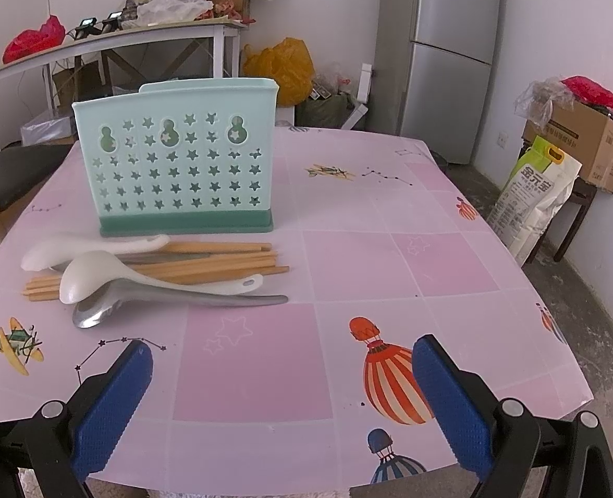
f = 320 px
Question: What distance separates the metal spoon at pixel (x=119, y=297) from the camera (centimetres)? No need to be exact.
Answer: Maybe 20 centimetres.

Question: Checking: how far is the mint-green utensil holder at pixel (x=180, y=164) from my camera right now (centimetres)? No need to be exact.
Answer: Its depth is about 26 centimetres.

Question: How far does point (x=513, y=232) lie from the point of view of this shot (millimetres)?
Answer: About 1041 millimetres.

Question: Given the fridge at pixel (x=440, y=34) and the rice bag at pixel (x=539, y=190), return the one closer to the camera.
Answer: Closer: the rice bag

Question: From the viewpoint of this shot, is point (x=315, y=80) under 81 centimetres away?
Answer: No

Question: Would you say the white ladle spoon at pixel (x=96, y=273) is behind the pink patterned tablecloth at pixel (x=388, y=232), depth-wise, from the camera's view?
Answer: No

